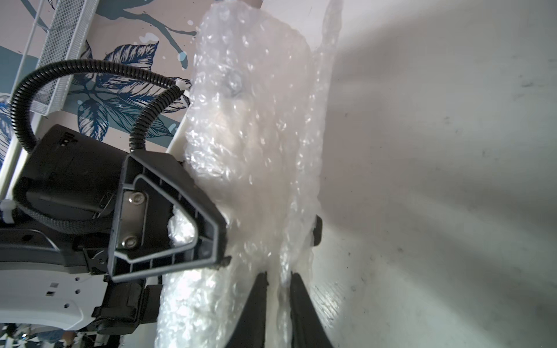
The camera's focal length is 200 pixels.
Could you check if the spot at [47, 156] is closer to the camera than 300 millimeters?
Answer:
Yep
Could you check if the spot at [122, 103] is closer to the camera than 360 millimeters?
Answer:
Nope
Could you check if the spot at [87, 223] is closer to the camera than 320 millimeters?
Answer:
Yep
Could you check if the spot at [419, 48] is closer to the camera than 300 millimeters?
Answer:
Yep
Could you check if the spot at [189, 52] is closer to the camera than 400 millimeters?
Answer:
Nope
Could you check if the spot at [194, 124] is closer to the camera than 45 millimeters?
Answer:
Nope
